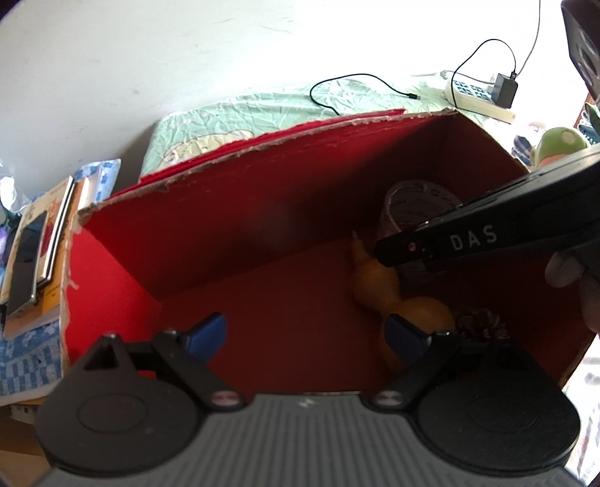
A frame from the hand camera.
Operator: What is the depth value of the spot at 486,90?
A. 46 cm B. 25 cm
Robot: A
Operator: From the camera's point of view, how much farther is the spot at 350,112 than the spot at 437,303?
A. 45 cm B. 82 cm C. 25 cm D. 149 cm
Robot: C
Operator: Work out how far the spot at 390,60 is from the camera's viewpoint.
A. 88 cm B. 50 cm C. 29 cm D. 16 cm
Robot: B
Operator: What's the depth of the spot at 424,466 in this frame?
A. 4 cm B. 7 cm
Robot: A
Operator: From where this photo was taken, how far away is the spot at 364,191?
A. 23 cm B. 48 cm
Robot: A
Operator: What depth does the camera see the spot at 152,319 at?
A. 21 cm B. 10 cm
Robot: A
